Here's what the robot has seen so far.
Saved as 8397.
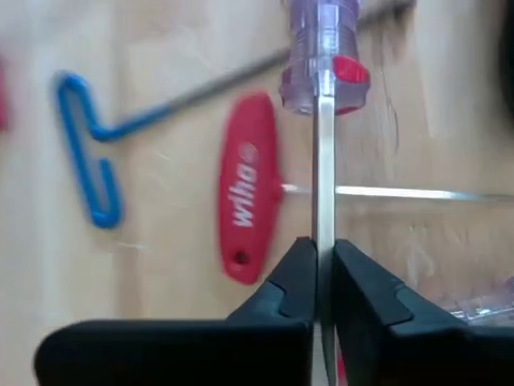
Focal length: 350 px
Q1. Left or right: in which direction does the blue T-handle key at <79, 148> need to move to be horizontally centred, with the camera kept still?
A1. Right.

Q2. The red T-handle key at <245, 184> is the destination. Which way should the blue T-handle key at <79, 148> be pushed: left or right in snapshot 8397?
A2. Right.

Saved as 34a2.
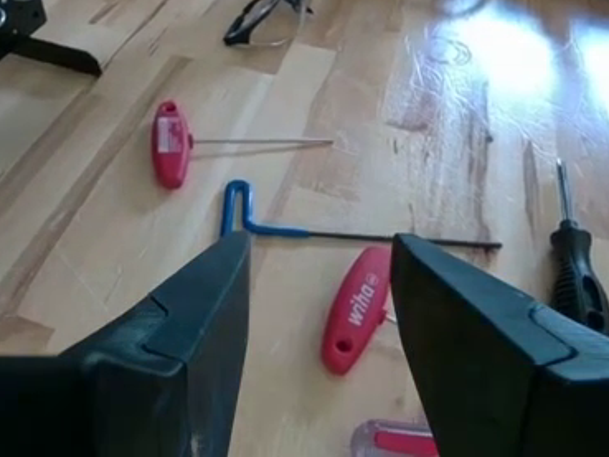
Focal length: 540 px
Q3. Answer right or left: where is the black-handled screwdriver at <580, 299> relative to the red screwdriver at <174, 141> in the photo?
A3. Right.

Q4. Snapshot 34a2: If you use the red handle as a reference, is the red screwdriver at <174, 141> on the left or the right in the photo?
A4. Left.

